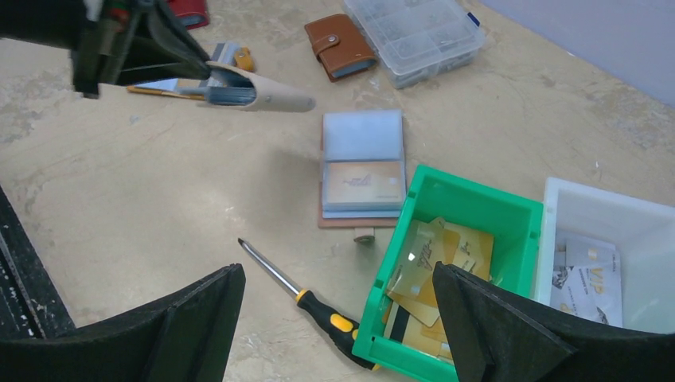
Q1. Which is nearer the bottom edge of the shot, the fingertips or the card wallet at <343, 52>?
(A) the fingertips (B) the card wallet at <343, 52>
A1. (A)

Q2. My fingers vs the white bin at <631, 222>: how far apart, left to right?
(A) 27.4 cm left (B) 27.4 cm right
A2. (B)

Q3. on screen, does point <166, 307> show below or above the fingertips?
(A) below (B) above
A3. (A)

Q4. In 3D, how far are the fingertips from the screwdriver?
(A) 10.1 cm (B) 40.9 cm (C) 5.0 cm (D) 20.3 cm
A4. (D)

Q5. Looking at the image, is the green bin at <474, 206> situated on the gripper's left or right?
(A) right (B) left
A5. (A)

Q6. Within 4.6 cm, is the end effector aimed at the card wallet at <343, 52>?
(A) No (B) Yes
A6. (A)

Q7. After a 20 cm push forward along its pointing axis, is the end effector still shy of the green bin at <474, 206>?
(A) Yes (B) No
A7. (B)

